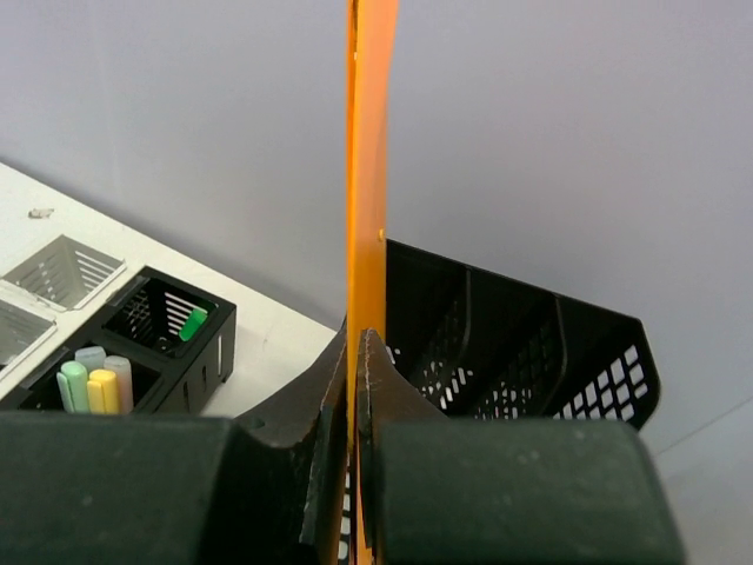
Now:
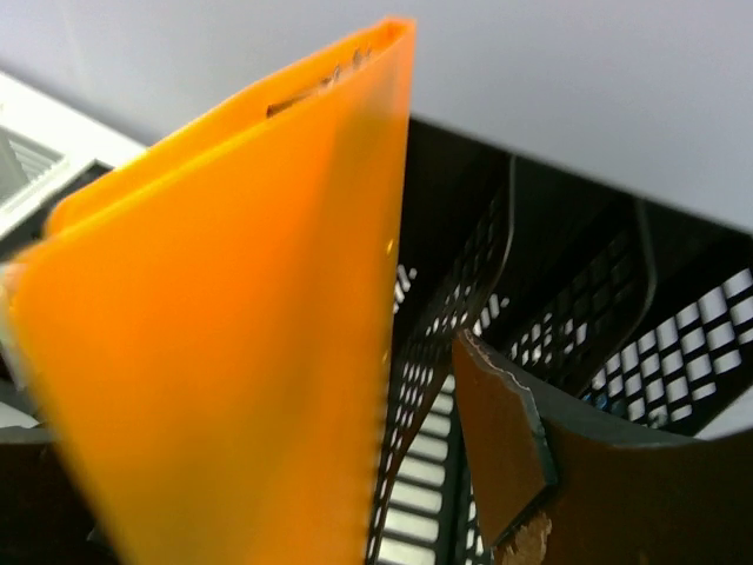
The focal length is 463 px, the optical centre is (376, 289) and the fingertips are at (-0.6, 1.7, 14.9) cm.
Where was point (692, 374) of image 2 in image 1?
[607, 421]
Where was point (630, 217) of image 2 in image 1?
[551, 310]
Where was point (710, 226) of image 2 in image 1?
[608, 315]
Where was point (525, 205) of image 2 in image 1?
[479, 302]
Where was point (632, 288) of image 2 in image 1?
[553, 361]
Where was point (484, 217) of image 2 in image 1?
[450, 312]
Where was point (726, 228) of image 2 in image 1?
[619, 316]
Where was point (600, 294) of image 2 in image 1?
[535, 366]
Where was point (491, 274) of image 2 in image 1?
[456, 353]
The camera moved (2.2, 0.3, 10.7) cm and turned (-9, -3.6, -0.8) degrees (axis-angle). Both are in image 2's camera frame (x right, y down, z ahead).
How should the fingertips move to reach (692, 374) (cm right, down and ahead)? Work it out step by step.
Same point in image 1: (607, 421)
Lens distortion: small
Corrected for the turn = (607, 421) rotated by (9, 3.6, 0.8) degrees = (635, 352)
Shift in x = 635 - 692 = -57 px
Pixels from centre = 635 - 376 = 259 px
Depth = (focal length * move right - pixels from centre * move ahead) / shift = (463 * 2.2 - 259 * 10.7) / (-57) = (1018.6 - 2771.3) / (-57) = -1752.7 / (-57) = 30.7 cm
Right of the camera ~ 21.3 cm
Down from the camera ~ 5.8 cm
From the fingertips = (right, down, depth) - fingertips = (21.3, 5.8, 30.7) - (-0.6, 1.7, 14.9) = (21.9, 4.1, 15.8) cm
Is that point where the fingertips would close? no
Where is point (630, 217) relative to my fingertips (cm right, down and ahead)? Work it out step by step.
Same point in image 1: (551, 310)
Lens distortion: small
Corrected for the turn = (551, 310) rotated by (9, 3.6, 0.8) degrees = (586, 239)
Shift in x = 586 - 630 = -44 px
Pixels from centre = 586 - 376 = 210 px
Depth = (focal length * move right - pixels from centre * move ahead) / shift = (463 * 2.2 - 210 * 10.7) / (-44) = (1018.6 - 2247) / (-44) = -1228.4 / (-44) = 27.9 cm
Right of the camera = (x - centre x) * depth / focal length = (630 - 376) * 27.9 / 463 = 15.3 cm
Down from the camera = (y - centre y) * depth / focal length = (217 - 289) * 27.9 / 463 = -4.3 cm
From the fingertips = (right, down, depth) - fingertips = (15.3, -4.3, 27.9) - (-0.6, 1.7, 14.9) = (15.9, -6.0, 13.0) cm
Is that point where the fingertips would close? no
